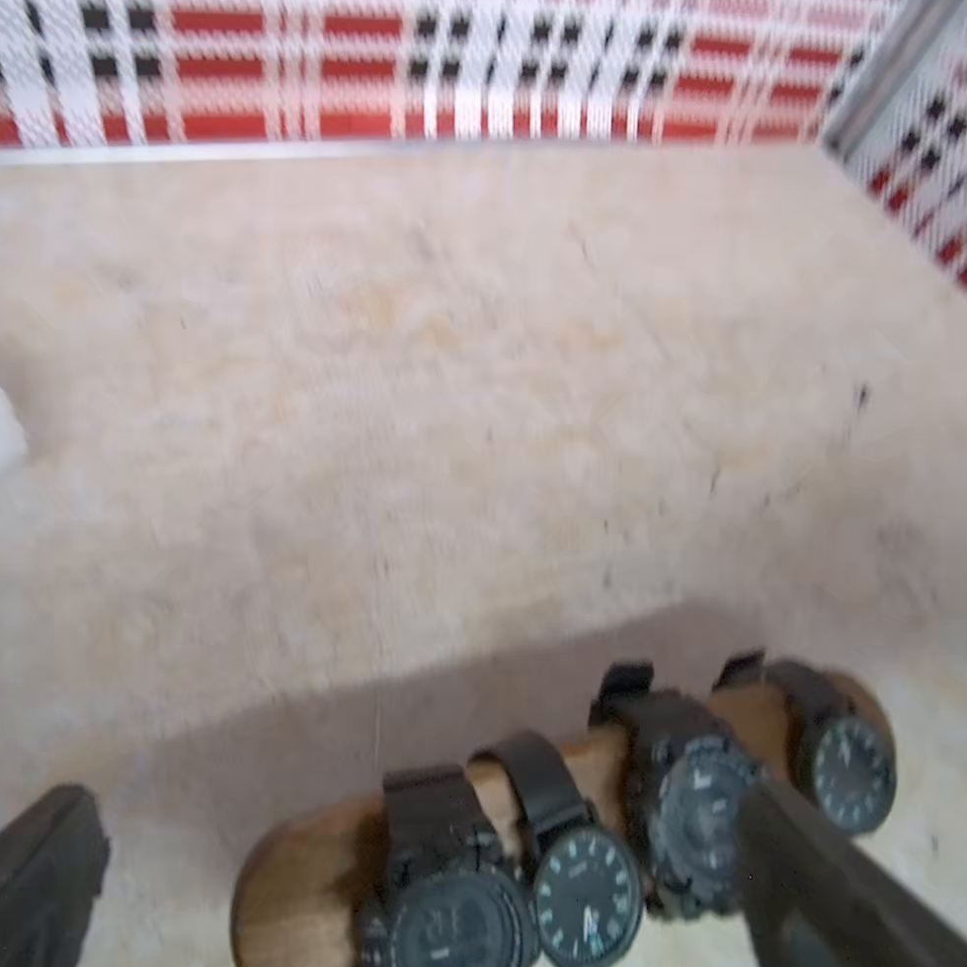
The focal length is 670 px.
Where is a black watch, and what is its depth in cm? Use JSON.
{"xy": [444, 930], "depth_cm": 18.6}
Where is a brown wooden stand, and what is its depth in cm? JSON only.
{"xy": [313, 869], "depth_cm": 19.9}
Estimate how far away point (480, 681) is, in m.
0.329
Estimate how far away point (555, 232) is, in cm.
54.4
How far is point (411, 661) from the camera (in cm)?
32.8
